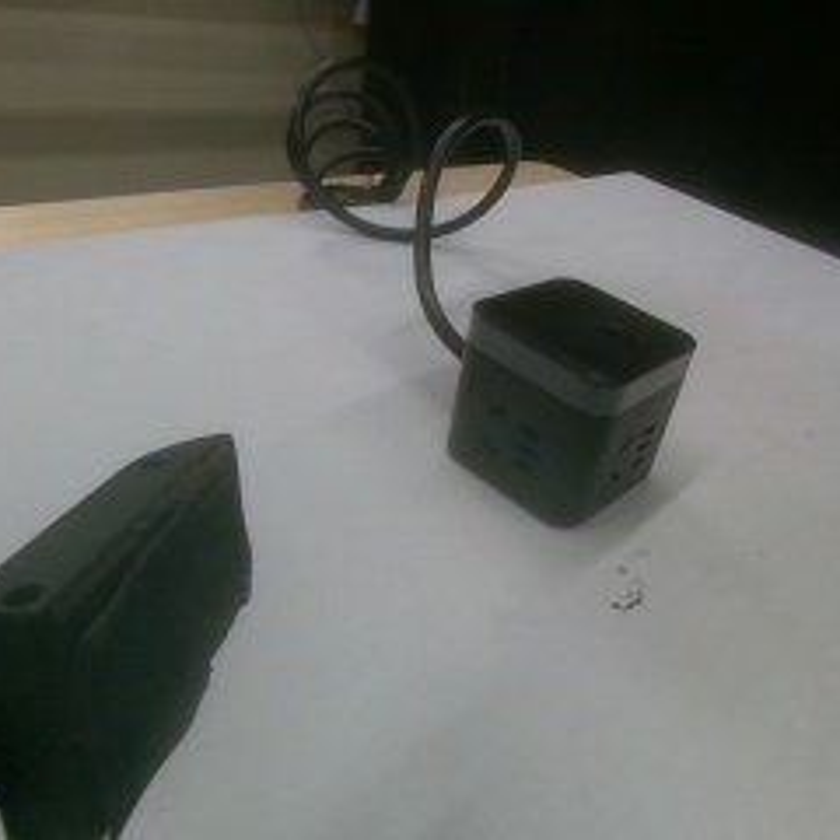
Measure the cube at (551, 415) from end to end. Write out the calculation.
Real size ≈ 7.8 cm
Edges: (520, 501), (598, 291)
Apparent size = √((598 − 520)² + (501 − 291)²) = 224 px
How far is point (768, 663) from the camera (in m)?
0.218
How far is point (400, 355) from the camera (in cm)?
32.3
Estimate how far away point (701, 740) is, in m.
0.192
